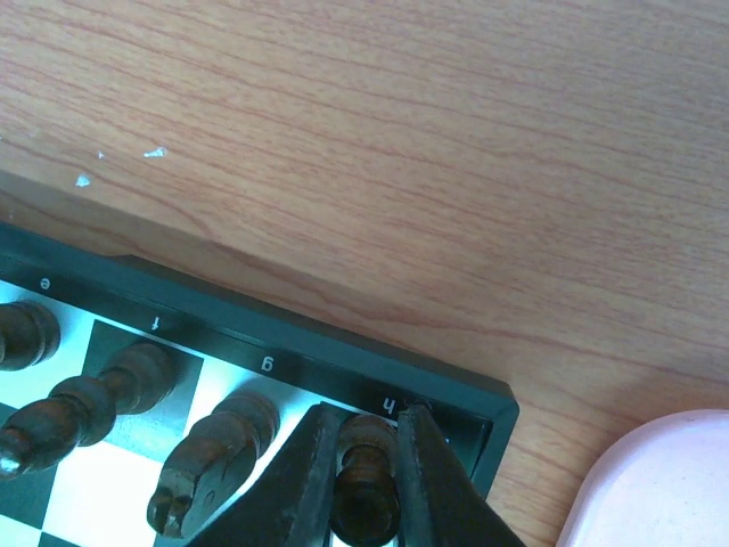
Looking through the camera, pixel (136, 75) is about 126 millimetres away.
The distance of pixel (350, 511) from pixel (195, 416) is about 59 millimetres.
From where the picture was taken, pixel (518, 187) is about 117 millimetres away.
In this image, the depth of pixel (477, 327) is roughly 121 millimetres.
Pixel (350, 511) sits 74 millimetres from the camera.
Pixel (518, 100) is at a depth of 115 millimetres.
